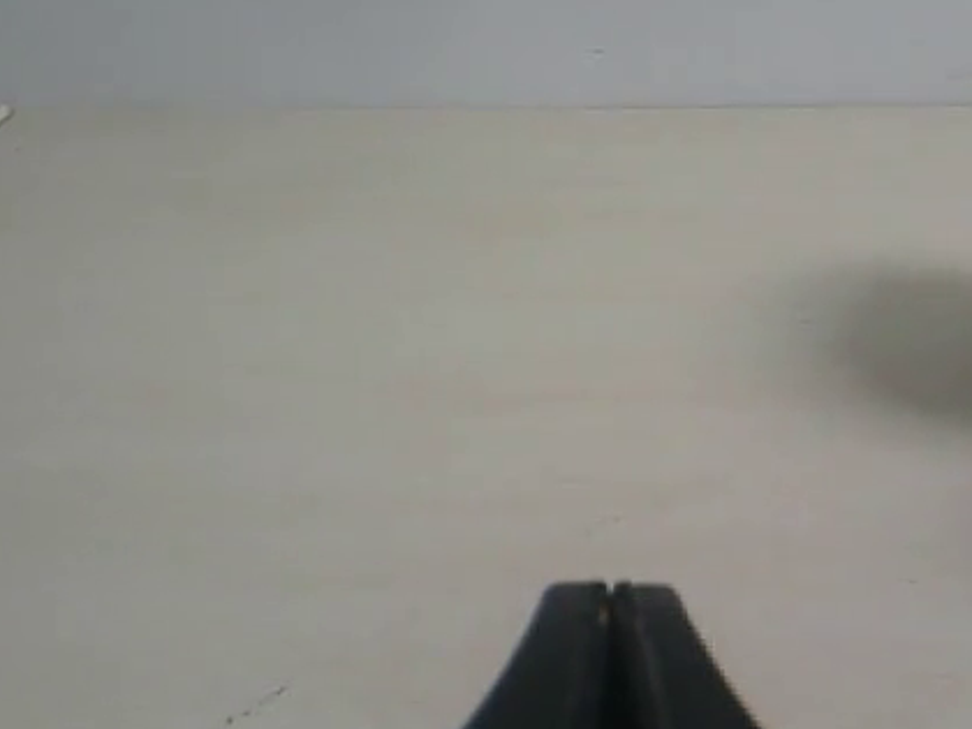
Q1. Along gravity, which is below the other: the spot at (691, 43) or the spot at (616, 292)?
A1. The spot at (616, 292)

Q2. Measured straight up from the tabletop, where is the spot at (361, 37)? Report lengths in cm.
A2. Approx. 4.0 centimetres

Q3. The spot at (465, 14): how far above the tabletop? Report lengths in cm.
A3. Approx. 5.3 centimetres

